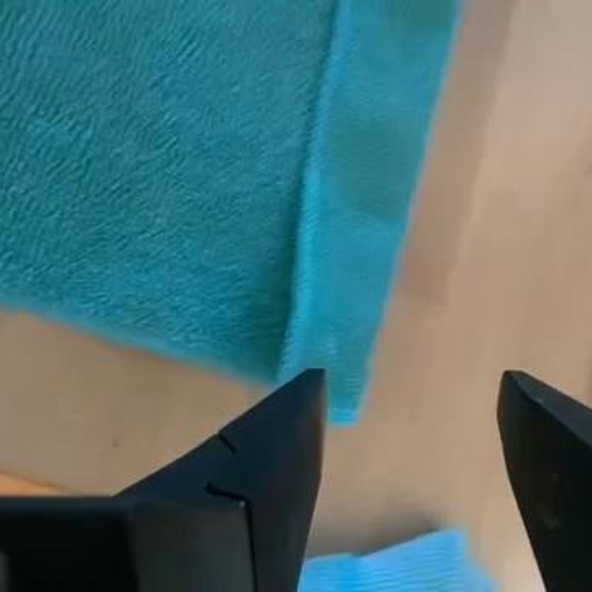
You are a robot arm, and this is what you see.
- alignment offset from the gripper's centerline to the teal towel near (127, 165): left by 3.2 inches; up by 1.6 inches
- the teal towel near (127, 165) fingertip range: 4.3 inches
